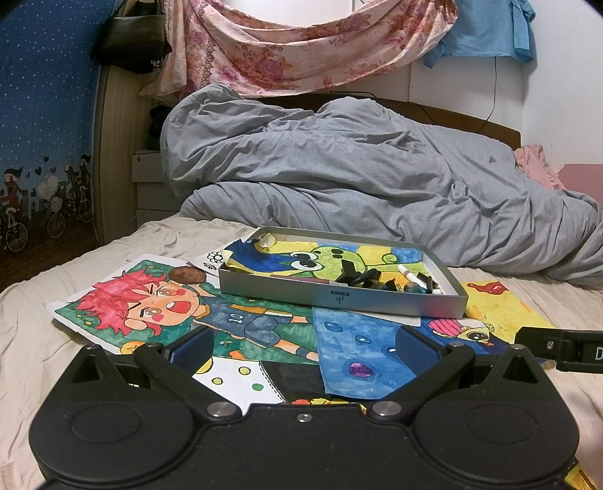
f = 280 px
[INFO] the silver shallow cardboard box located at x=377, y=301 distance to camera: 365 mm
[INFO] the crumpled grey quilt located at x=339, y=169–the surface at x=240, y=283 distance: 417 mm
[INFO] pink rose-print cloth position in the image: x=301, y=49
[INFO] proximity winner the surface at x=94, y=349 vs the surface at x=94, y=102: The surface at x=94, y=349
